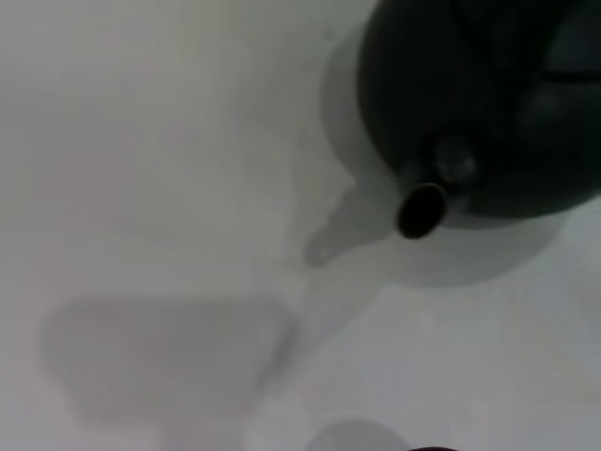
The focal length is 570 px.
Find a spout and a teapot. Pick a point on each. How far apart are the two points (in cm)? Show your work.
Spout: pixel (420, 209), depth ~ 17.5 cm
Teapot: pixel (451, 85), depth ~ 19.0 cm
Offset across the image ~ 4.4 cm
Depth offset = 19.0 - 17.5 = 1.5 cm
Total distance = sqrt(offset across the image**2 + depth offset**2) = sqrt(4.4**2 + 1.5**2) = 4.6 cm
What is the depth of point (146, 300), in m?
0.240
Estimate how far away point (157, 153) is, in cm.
26.8
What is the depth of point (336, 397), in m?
0.225
